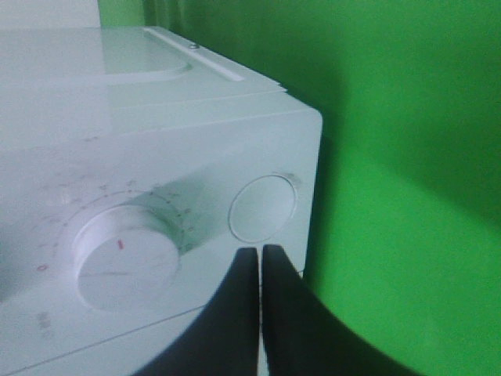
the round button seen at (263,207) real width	36 millimeters.
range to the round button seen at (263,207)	180 millimeters.
